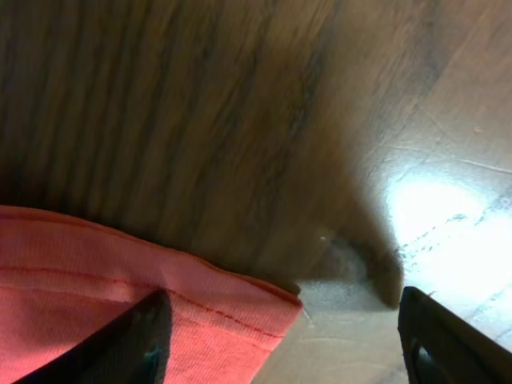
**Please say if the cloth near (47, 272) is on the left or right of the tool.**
Looks like left.

